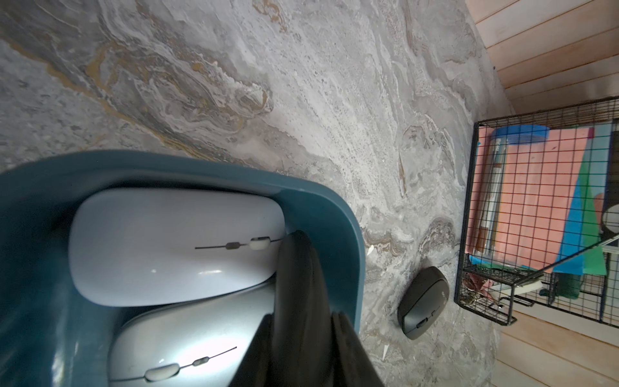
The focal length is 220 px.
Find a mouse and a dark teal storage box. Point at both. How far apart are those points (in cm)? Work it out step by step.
Mouse: pixel (162, 246), depth ~ 10.9 cm
Dark teal storage box: pixel (56, 331), depth ~ 10.4 cm
Gap across the image ~ 6.1 cm
Depth gap = 10.9 - 10.4 = 0.5 cm
Straight-line distance = sqrt(gap across the image**2 + depth gap**2) = sqrt(6.1**2 + 0.5**2) = 6.1 cm
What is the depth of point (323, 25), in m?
0.184
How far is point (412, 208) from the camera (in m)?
0.283
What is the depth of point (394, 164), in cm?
25.5
